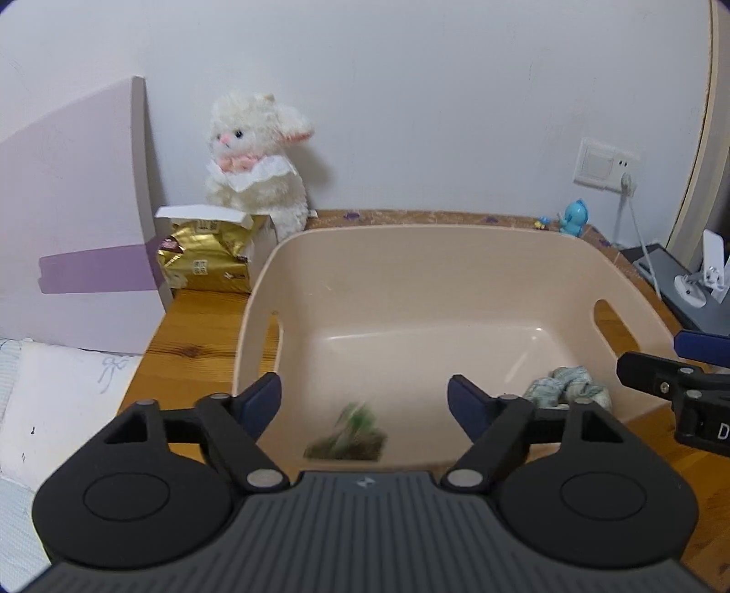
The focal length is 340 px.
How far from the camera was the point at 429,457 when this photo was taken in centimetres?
23.9

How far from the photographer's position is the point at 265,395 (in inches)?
4.78

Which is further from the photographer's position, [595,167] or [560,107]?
[595,167]

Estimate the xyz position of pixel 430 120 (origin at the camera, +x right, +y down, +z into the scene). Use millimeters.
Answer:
(102, -283, 487)

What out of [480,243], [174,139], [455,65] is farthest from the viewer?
[174,139]

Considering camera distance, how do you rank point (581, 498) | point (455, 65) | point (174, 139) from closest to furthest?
point (581, 498), point (455, 65), point (174, 139)

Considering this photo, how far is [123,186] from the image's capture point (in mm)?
438

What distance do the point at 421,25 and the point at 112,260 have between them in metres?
0.654

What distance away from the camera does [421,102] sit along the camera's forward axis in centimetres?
46.8

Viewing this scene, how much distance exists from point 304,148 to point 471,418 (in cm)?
50.9

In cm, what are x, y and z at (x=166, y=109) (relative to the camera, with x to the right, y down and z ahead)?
(-33.8, -31.8, 43.9)

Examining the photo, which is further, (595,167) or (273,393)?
(595,167)

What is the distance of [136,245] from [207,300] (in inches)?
9.56

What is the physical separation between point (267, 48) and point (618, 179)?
2.281ft

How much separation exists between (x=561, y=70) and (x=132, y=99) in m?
0.713

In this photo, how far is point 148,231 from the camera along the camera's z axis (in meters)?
0.496

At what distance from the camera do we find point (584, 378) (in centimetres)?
25.5

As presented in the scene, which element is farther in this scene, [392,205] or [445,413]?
[392,205]

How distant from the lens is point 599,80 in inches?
16.31

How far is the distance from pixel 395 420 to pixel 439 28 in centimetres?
53.0

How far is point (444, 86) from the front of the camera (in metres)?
0.451

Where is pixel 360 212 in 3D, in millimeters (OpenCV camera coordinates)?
(-11, -145, 573)

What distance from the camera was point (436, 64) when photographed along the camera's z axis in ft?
1.401
